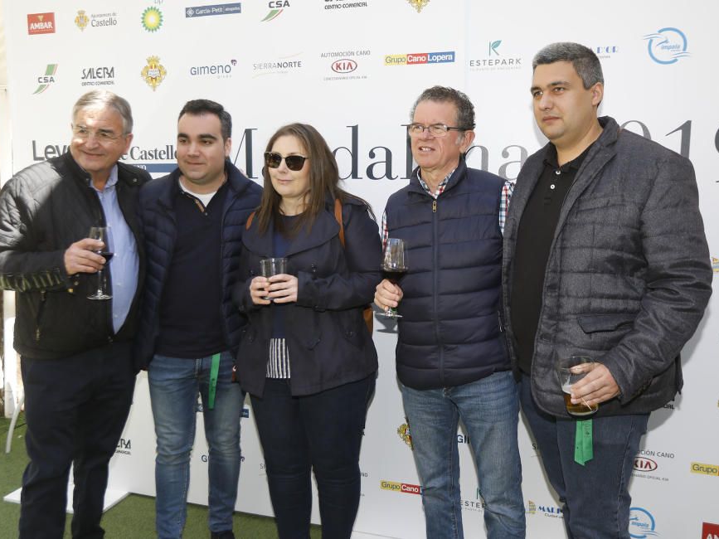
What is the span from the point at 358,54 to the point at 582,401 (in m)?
2.14

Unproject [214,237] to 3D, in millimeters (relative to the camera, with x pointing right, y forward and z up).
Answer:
(-646, 2604, 142)

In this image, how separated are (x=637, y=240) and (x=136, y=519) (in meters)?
3.07

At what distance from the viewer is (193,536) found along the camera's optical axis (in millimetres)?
3203

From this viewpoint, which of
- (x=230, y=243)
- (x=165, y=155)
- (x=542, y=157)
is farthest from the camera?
(x=165, y=155)

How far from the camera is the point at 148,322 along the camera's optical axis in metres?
2.61

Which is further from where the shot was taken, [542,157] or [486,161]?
[486,161]

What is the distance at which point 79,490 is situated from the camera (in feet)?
9.04

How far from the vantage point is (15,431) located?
462cm

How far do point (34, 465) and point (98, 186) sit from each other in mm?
1222

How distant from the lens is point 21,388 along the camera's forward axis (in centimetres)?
485

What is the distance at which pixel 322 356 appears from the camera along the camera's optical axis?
2.27m

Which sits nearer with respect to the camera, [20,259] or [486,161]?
[20,259]

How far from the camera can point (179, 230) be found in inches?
101

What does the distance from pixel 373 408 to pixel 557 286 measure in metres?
1.65

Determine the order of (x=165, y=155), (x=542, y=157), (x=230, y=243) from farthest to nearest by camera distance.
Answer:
(x=165, y=155), (x=230, y=243), (x=542, y=157)

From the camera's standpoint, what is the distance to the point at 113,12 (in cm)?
350

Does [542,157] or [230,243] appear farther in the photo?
[230,243]

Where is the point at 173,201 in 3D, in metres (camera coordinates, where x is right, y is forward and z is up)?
(-0.83, 2.60, 0.30)

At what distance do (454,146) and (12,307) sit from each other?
415 cm

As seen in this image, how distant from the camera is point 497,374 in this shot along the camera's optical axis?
7.42ft

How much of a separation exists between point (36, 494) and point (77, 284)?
0.94 metres

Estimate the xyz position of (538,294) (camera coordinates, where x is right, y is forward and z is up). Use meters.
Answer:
(0.62, 1.99, -0.09)
